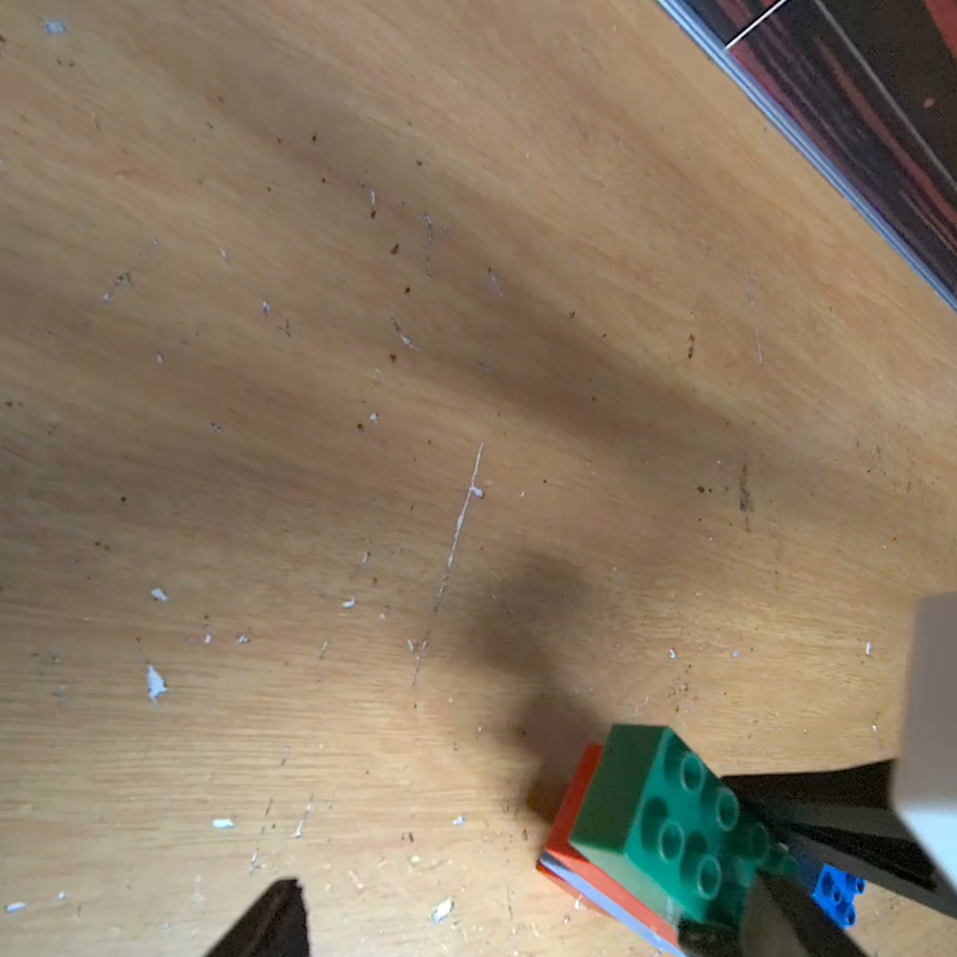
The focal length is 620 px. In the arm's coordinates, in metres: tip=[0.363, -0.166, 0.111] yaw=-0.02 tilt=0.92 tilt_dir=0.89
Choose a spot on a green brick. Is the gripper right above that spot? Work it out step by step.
Green brick: at (665, 830)
Going straight down, the gripper lands at: (290, 812)
Offset right in the picture ≈ 0.065 m
Offset up in the picture ≈ -0.001 m
Picture right, in the arm's axes = (cos(yaw), sin(yaw)) = (cos(-0.02), sin(-0.02)) = (1.000, -0.020)
Picture up, in the arm's axes = (-sin(yaw), cos(yaw)) = (0.020, 1.000)
Move = offset right × picture right + offset up × picture up = 0.065 × (1.000, -0.020) + (-0.001) × (0.020, 1.000) = (0.065, -0.002) m
New position = tip + move = (0.363, -0.166) + (0.065, -0.002) = (0.428, -0.168) m
Length of the move = √(0.065² + (-0.002)²) = 0.065 m
Lined up (within 0.02 m)? 0.065 ≥ 0.02, so no
